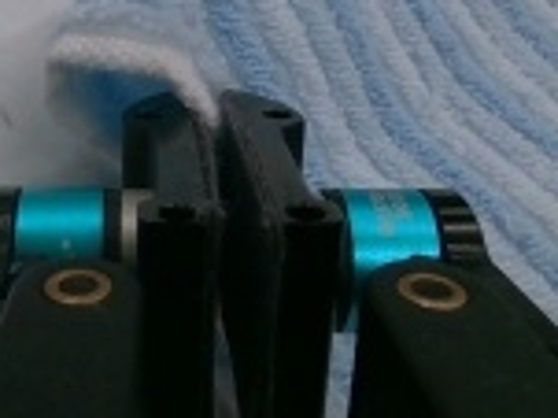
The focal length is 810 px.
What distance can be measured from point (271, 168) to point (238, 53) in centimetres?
4.2

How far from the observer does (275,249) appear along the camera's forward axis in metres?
0.08

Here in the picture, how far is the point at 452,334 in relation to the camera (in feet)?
0.23

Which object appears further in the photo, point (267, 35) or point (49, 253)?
point (267, 35)

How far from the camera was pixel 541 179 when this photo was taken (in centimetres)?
14.6

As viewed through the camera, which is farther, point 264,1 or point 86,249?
point 264,1

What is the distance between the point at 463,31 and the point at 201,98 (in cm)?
7.6

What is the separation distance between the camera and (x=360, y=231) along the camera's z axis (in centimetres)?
8.4

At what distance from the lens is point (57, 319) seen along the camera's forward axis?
0.212 feet

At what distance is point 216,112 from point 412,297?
1.41 inches

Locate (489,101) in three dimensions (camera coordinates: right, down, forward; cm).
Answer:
(3.7, -2.0, 15.2)

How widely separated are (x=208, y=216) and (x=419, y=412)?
0.083ft

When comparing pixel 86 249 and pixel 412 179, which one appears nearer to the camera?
pixel 86 249

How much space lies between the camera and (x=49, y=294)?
0.07m

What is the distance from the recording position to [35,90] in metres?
0.12

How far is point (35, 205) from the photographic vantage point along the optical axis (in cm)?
8.0

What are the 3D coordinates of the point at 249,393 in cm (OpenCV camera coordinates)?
(-0.3, 1.9, 8.6)

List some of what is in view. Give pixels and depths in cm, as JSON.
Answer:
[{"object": "towel", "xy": [541, 49], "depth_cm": 16.2}]
